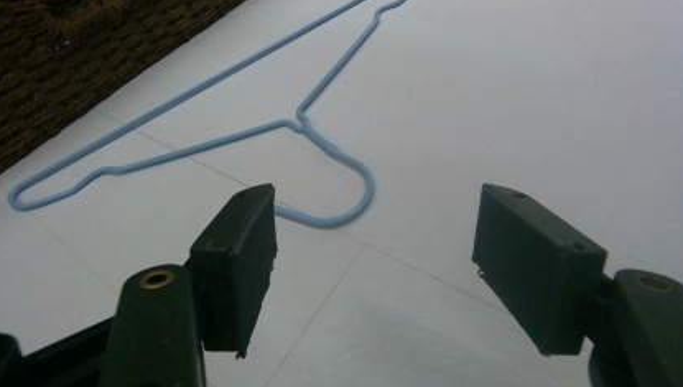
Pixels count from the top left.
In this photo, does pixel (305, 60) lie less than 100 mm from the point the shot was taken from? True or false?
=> False.
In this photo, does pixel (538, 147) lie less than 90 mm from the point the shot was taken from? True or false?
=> False.
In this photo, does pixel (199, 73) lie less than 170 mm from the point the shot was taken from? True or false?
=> False.
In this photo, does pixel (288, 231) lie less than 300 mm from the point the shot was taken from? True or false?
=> True.
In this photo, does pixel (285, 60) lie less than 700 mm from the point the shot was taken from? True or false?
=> True.
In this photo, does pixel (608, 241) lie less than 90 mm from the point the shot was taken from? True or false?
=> False.
